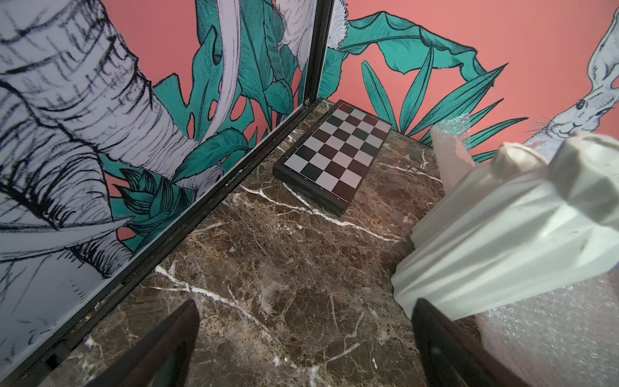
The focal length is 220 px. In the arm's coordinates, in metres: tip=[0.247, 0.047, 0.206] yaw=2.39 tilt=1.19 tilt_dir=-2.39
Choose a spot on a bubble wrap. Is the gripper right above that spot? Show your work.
Bubble wrap: pixel (551, 335)
Where the gripper would land: (274, 357)
Error right in the picture ≈ 0.381 m
Error up in the picture ≈ 0.027 m
Picture right, in the arm's axes = (cos(yaw), sin(yaw)) = (cos(2.39), sin(2.39)) = (-0.731, 0.683)
Picture up, in the arm's axes = (-sin(yaw), cos(yaw)) = (-0.683, -0.731)
Move = error right × picture right + error up × picture up = 0.381 × (-0.731, 0.683) + 0.027 × (-0.683, -0.731) = (-0.297, 0.240) m
New position = tip + move = (0.247, 0.047) + (-0.297, 0.240) = (-0.050, 0.287) m
Distance to move = √((-0.297)² + 0.240²) = 0.382 m
Lined up (within 0.02 m)? 0.382 ≥ 0.02, so no
